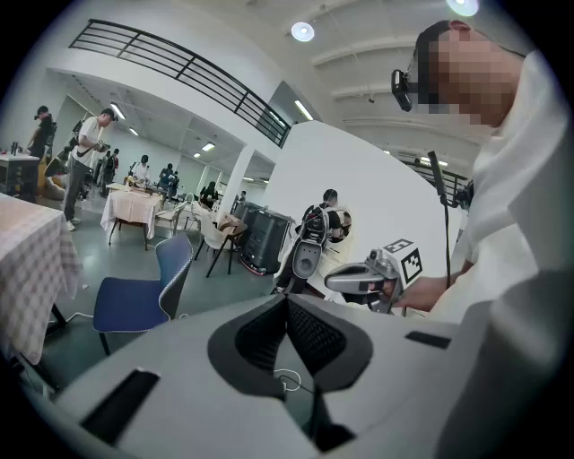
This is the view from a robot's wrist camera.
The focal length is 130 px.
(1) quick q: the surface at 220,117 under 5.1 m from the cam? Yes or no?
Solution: Yes.
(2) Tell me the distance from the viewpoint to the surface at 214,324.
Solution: 0.063 m.
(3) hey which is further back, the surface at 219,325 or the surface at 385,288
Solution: The surface at 385,288.
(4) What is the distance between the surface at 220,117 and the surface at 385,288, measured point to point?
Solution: 3.457 m.
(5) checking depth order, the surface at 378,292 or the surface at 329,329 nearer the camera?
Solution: The surface at 329,329.
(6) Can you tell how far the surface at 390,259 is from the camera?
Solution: 0.204 m.
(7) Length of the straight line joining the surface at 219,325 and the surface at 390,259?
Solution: 0.265 m.
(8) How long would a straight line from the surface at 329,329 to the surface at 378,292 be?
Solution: 0.219 m.
